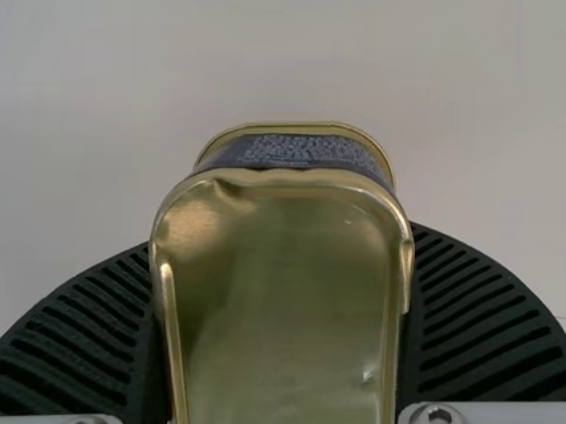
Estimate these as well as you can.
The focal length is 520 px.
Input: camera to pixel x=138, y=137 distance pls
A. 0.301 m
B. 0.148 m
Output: A.
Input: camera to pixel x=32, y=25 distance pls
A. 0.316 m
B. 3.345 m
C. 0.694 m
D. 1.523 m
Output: A.
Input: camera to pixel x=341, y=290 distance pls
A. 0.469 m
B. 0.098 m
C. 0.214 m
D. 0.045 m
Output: B.
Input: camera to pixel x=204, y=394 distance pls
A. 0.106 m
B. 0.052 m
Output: A.
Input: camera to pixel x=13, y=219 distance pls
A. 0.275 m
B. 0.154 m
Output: A.
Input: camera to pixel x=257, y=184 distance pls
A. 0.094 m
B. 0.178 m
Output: A.
